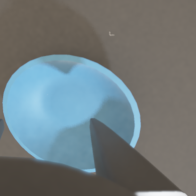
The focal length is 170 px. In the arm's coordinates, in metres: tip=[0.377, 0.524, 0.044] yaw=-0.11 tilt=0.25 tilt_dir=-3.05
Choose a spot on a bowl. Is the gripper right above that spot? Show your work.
Bowl: at (66, 107)
Spot straight below the gripper: (62, 97)
Offset right in the image ≈ 0.003 m
Offset up in the image ≈ -0.009 m
Image right, in the arm's axes = (cos(yaw), sin(yaw)) = (cos(-0.11), sin(-0.11)) = (0.994, -0.110)
Image up, in the arm's axes = (-sin(yaw), cos(yaw)) = (0.110, 0.994)
Move = offset right × image right + offset up × image up = 0.003 × (0.994, -0.110) + (-0.009) × (0.110, 0.994) = (0.002, -0.009) m
New position = tip + move = (0.377, 0.524) + (0.002, -0.009) = (0.379, 0.515) m
Distance to move = √(0.002² + (-0.009)²) = 0.009 m
Lined up (within 0.02 m)? 0.009 < 0.02, so yes
